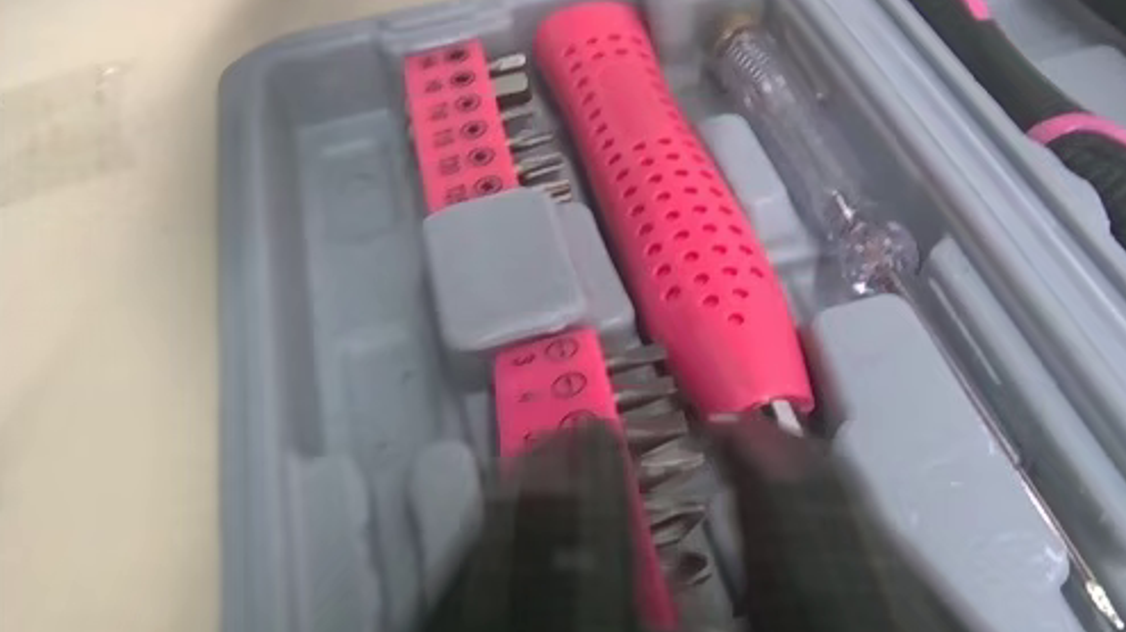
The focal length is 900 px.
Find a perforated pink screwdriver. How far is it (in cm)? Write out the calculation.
Pixel: (713, 308)
Opposite edges: (614, 249), (732, 195)
Size in pixels = sqrt((732 - 614)**2 + (249 - 195)**2) = 130 px
Real size ~ 2.1 cm
Depth = focal length * real size / size in pixels = 900 * 2.1 / 130 = 14.5 cm
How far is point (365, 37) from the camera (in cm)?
17.9
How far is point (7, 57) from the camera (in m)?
0.22
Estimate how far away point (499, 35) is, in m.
0.18
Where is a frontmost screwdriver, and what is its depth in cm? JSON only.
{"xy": [870, 246], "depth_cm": 15.0}
